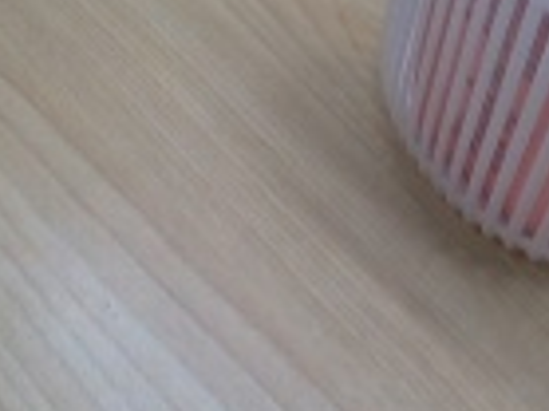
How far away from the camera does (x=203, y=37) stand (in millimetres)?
292

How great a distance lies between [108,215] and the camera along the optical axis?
0.244m

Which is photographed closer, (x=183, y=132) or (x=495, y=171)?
(x=495, y=171)

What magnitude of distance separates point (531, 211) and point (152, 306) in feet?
0.324

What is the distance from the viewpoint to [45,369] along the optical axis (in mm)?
212

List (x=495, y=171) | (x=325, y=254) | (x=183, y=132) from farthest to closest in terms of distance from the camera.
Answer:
1. (x=183, y=132)
2. (x=325, y=254)
3. (x=495, y=171)

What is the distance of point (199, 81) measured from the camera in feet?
0.917

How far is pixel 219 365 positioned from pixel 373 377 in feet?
0.127

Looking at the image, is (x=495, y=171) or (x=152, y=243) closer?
(x=495, y=171)

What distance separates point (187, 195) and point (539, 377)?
10.7 cm

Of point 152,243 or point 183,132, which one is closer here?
point 152,243

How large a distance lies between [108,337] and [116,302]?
11 mm

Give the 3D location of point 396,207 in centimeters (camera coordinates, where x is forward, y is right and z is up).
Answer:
(24.8, 3.4, -0.1)

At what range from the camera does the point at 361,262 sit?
0.235 m

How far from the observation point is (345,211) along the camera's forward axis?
247 millimetres

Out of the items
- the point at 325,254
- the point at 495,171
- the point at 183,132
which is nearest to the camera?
the point at 495,171

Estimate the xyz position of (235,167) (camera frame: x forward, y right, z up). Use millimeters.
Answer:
(256, -12, 11)

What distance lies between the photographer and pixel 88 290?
227 mm

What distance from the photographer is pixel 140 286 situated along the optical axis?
228mm

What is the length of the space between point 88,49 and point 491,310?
154 mm

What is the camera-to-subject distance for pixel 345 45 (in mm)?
292

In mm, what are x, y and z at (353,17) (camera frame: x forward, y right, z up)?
(301, 26, 62)
